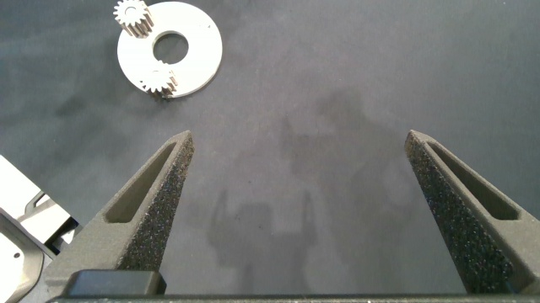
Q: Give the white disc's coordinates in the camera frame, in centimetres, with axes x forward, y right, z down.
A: (37.4, -12.9, -18.2)
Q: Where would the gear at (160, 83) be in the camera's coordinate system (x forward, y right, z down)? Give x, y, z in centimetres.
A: (34.9, -14.4, -8.7)
